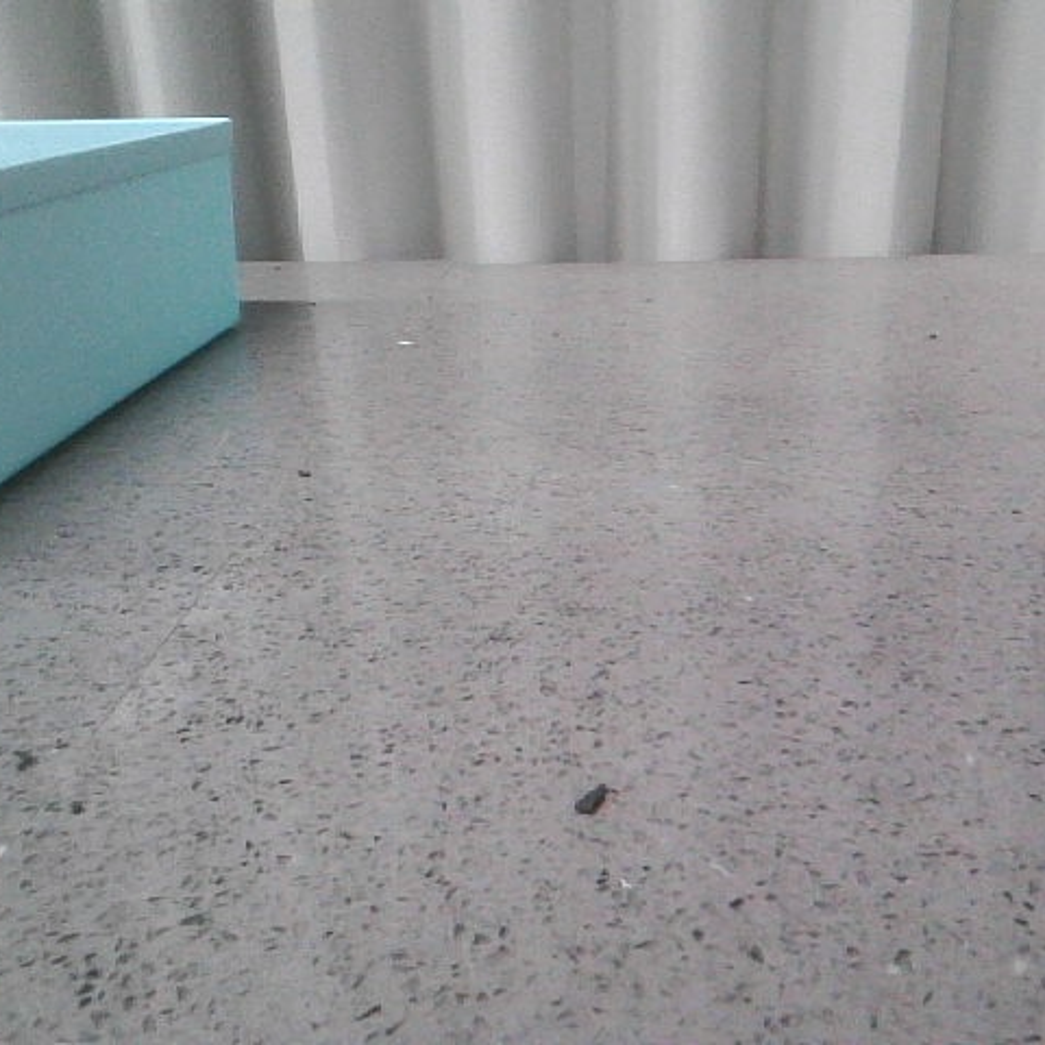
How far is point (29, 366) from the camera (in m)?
0.372
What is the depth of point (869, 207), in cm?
70.7
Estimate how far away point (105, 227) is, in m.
0.422
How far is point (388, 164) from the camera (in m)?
0.737
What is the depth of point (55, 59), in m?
0.718
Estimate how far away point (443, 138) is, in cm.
77.8
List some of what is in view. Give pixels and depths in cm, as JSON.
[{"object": "grey pleated curtain", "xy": [364, 129], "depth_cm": 71.7}]
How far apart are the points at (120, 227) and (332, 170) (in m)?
0.294
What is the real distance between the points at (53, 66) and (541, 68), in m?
0.329
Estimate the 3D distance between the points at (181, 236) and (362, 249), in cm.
24.6
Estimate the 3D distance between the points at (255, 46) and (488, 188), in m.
0.226
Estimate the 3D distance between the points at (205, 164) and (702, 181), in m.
0.316
